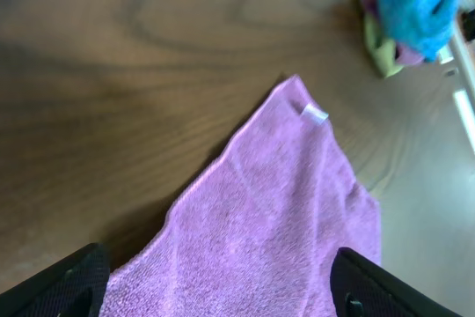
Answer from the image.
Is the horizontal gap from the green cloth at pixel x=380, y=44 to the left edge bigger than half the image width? Yes.
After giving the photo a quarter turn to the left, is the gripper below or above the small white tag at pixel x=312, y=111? Below.
